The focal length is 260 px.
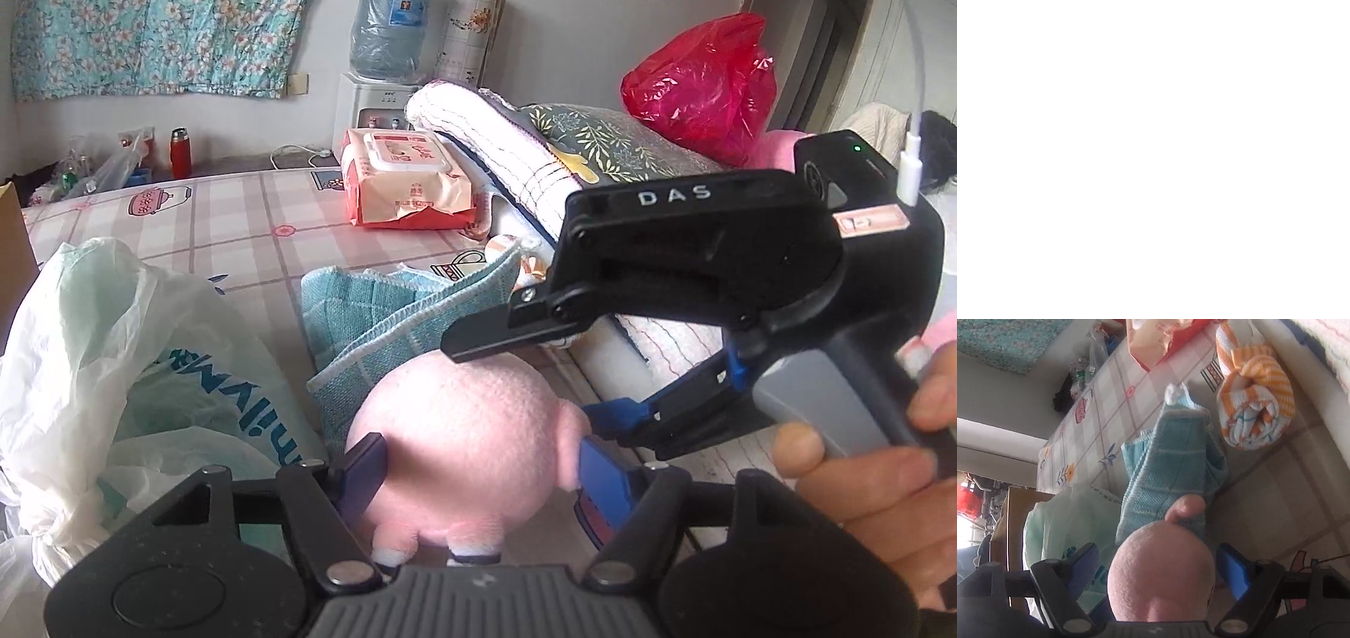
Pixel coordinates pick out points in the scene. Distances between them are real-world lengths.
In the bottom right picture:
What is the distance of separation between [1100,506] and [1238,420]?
0.194 m

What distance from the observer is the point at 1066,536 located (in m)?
0.273

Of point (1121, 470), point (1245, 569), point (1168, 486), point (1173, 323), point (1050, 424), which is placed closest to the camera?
point (1245, 569)

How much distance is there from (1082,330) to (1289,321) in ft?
5.811

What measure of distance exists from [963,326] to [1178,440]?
76.72 inches

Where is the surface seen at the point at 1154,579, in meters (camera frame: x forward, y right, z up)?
(0.116, 0.001, -0.046)

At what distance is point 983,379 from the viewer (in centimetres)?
150.5

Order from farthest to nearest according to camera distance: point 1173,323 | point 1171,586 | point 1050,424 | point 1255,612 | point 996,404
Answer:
point 1050,424 > point 996,404 > point 1173,323 > point 1171,586 > point 1255,612

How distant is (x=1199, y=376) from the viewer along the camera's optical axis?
0.266 meters

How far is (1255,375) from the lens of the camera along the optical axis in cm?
16.5

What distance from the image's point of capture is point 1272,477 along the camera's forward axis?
18.9cm

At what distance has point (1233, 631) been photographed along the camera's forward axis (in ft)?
0.176

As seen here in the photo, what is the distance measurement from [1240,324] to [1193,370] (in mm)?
83

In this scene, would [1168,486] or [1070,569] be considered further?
[1168,486]

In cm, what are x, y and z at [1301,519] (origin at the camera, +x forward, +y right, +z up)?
(16.5, 10.3, -2.8)

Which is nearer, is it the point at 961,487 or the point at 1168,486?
the point at 1168,486

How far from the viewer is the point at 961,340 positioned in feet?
4.293

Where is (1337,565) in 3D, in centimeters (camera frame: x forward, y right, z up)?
(13.8, 12.0, -5.6)

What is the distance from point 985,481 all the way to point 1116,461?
1869mm

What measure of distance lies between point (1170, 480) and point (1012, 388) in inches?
75.11

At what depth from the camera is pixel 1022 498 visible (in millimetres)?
421

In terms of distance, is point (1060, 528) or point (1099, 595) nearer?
point (1099, 595)

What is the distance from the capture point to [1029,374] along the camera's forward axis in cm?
175.0
